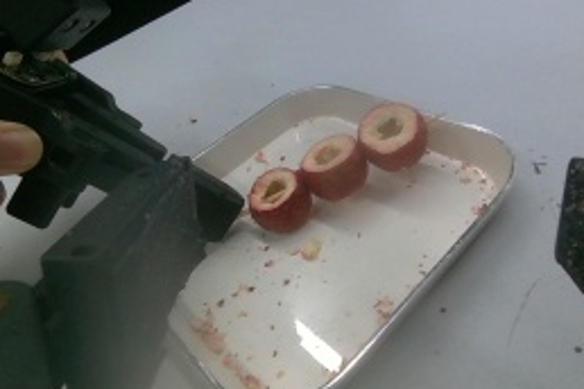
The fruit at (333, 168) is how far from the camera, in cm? 21.4
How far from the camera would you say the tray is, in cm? 19.2
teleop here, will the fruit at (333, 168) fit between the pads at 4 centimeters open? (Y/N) Y
